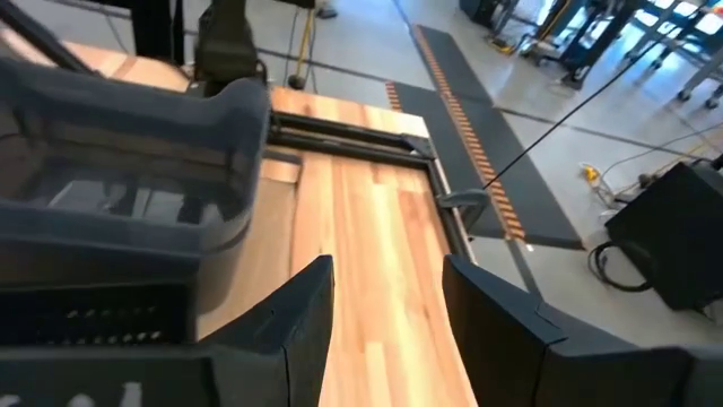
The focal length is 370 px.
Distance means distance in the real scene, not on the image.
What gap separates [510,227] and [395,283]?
1849mm

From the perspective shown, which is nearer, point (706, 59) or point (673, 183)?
point (673, 183)

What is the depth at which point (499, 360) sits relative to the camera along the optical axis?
7.6cm

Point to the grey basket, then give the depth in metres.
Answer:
(113,170), 0.315 metres

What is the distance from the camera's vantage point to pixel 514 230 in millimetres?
2157

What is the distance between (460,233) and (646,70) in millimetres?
6436

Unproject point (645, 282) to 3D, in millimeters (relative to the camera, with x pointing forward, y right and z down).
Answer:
(2099, 1646, 439)

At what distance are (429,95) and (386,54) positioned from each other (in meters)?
0.680

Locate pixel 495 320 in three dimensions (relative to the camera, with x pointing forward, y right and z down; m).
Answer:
(0.078, 0.029, 0.024)

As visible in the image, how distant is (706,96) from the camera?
15.858 feet

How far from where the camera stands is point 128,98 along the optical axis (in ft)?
0.901

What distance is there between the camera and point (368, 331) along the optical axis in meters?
0.443

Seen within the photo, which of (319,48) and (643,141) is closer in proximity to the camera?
(319,48)

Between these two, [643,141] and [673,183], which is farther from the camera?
[643,141]

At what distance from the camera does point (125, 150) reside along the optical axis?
1.003ft

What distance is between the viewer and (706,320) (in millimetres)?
2063

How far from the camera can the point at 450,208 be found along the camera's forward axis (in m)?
0.634

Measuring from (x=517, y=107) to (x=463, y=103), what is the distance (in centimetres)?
67.4
